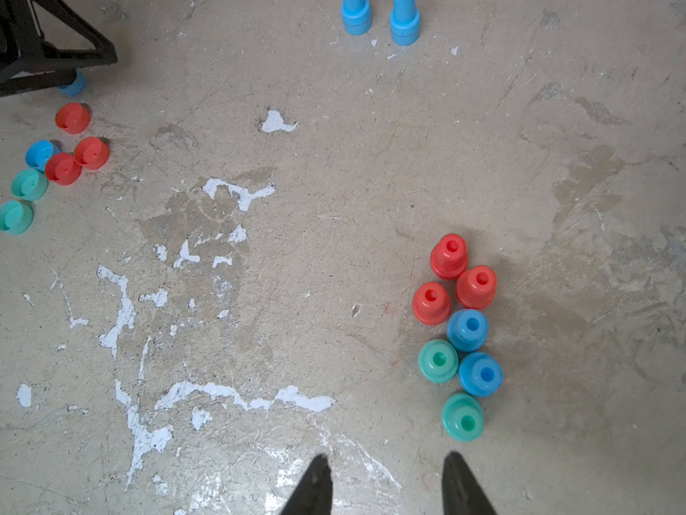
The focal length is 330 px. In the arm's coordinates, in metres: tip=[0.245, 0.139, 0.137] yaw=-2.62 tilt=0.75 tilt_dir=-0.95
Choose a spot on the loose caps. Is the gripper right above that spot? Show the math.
Loose caps: at (61, 169)
Where the gripper would land: (403, 426)
Offset right in the picture: about -0.295 m
Offset up in the picture: about 0.191 m
Picture right, in the arm's axes = (cos(yaw), sin(yaw)) = (cos(-2.62), sin(-2.62)) = (-0.867, -0.498)
Picture up, in the arm's axes = (-sin(yaw), cos(yaw)) = (0.498, -0.867)
Move = offset right * picture right + offset up * picture up = -0.295 * (-0.867, -0.498) + 0.191 * (0.498, -0.867) = (0.351, -0.019) m
Goal = tip + move = (0.245, 0.139) + (0.351, -0.019) = (0.596, 0.120) m
Distance to move = sqrt(0.351^2 + (-0.019)^2) = 0.352 m
Lined up (within 0.02 m)? 0.352 >= 0.02, so no
